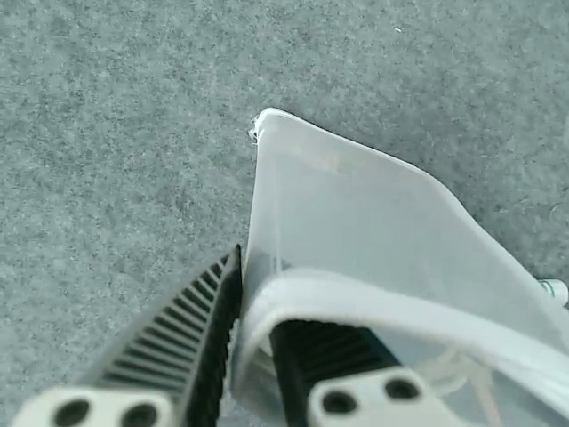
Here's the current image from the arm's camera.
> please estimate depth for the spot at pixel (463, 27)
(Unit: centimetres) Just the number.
31.3
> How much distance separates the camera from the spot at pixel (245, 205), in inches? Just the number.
11.1
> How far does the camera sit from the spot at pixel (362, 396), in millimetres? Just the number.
73
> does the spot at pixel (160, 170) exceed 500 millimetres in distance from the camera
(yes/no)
no
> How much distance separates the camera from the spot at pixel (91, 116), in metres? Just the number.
0.270
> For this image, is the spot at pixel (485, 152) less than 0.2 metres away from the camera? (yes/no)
no
